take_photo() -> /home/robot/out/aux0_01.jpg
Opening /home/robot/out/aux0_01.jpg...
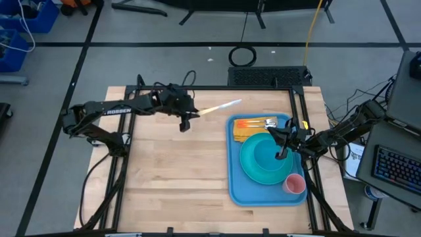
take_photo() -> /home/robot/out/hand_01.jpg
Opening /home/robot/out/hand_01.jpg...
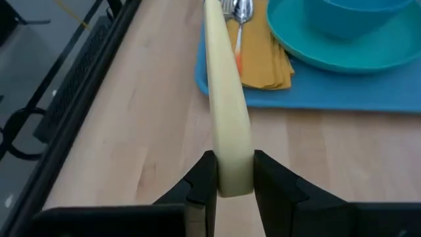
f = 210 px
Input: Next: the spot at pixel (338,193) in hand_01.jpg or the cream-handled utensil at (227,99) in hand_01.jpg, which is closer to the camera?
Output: The cream-handled utensil at (227,99) in hand_01.jpg.
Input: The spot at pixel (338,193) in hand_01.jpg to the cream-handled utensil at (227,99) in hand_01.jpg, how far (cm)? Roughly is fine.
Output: Approx. 22 cm.
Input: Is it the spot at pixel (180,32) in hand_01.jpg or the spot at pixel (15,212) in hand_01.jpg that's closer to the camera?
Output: The spot at pixel (15,212) in hand_01.jpg.
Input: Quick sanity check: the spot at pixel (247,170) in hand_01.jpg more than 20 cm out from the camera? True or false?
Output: False.
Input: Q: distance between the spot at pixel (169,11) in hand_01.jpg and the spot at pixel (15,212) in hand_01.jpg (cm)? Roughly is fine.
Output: Approx. 42 cm.
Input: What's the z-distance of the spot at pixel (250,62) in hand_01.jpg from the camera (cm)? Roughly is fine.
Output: Approx. 35 cm.
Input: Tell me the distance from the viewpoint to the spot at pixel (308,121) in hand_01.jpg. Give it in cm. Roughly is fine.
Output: Approx. 30 cm.
